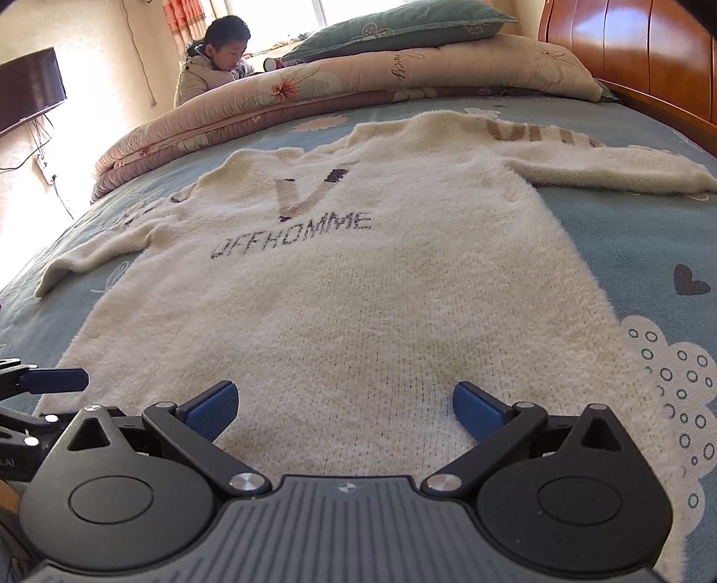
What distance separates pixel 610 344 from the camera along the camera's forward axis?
0.13m

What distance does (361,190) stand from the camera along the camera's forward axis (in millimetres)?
315

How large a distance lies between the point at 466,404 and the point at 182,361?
0.17m

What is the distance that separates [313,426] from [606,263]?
0.22 m

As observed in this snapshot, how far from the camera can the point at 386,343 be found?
0.17m

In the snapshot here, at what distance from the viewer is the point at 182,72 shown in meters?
1.04

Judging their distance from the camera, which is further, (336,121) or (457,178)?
(336,121)

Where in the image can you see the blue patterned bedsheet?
(649, 250)

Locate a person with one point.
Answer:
[215,62]

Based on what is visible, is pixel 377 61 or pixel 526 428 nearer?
pixel 526 428

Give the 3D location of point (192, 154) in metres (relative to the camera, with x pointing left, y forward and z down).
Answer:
(0.509, 0.938, -0.510)

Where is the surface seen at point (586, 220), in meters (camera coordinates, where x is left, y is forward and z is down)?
(-0.200, 0.220, -0.073)

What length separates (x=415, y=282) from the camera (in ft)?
0.65

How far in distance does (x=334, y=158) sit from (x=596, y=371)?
1.345 feet

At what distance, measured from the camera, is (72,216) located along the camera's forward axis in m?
1.39

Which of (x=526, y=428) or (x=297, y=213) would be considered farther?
(x=297, y=213)

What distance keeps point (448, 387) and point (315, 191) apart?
0.27 metres

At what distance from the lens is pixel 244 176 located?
0.44 meters

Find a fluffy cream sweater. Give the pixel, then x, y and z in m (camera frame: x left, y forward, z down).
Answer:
(358, 295), at (-0.007, 0.200, -0.007)

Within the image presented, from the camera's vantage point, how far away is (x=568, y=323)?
0.475ft
